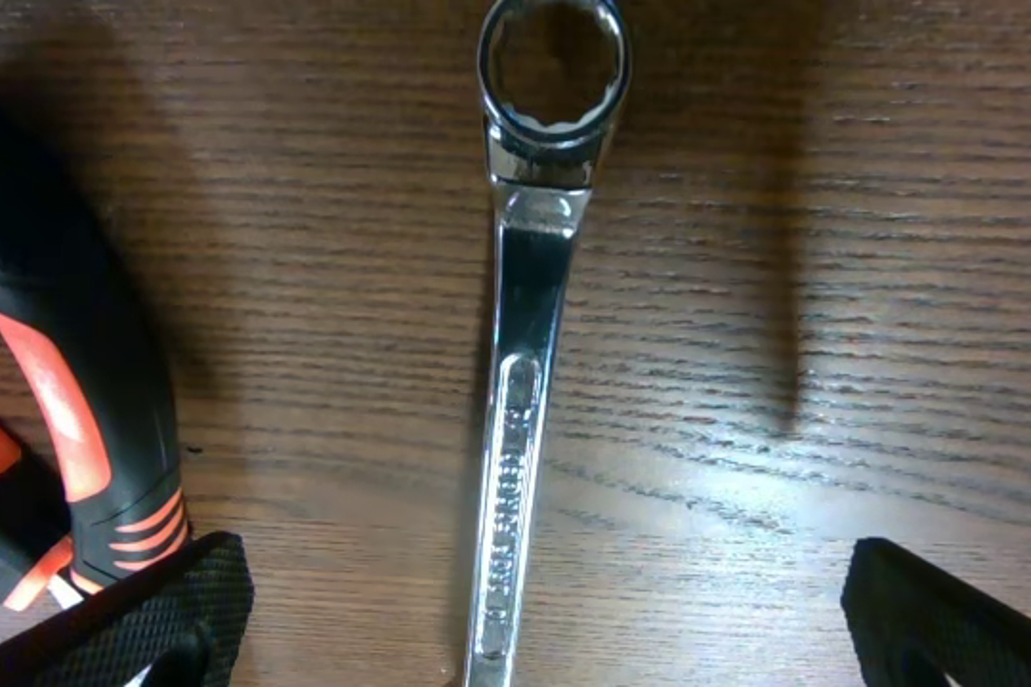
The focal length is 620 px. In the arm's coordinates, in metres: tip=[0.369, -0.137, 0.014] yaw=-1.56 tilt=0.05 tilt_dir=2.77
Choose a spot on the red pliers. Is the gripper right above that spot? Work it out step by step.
Red pliers: at (23, 239)
Spot straight below the gripper: (548, 479)
Offset right in the picture ≈ -0.072 m
Offset up in the picture ≈ 0.048 m
Picture right, in the arm's axes = (cos(yaw), sin(yaw)) = (cos(-1.56), sin(-1.56)) = (0.011, -1.000)
Picture up, in the arm's axes = (-sin(yaw), cos(yaw)) = (1.000, 0.011)
Move = offset right · picture right + offset up · picture up = -0.072 · (0.011, -1.000) + 0.048 · (1.000, 0.011) = (0.047, 0.073) m
New position = tip + move = (0.369, -0.137) + (0.047, 0.073) = (0.416, -0.064) m
Distance to move = √(0.047² + 0.073²) = 0.087 m
Lined up (within 0.02 m)? 0.087 ≥ 0.02, so no
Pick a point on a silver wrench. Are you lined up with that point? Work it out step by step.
Silver wrench: at (545, 159)
Spot straight below the gripper: (548, 479)
Offset right in the picture ≈ -0.001 m
Offset up in the picture ≈ 0.059 m
Picture right, in the arm's axes = (cos(yaw), sin(yaw)) = (cos(-1.56), sin(-1.56)) = (0.011, -1.000)
Picture up, in the arm's axes = (-sin(yaw), cos(yaw)) = (1.000, 0.011)
Move = offset right · picture right + offset up · picture up = -0.001 · (0.011, -1.000) + 0.059 · (1.000, 0.011) = (0.059, 0.002) m
New position = tip + move = (0.369, -0.137) + (0.059, 0.002) = (0.428, -0.135) m
Distance to move = √(0.059² + 0.002²) = 0.059 m
Lined up (within 0.02 m)? 0.059 ≥ 0.02, so no
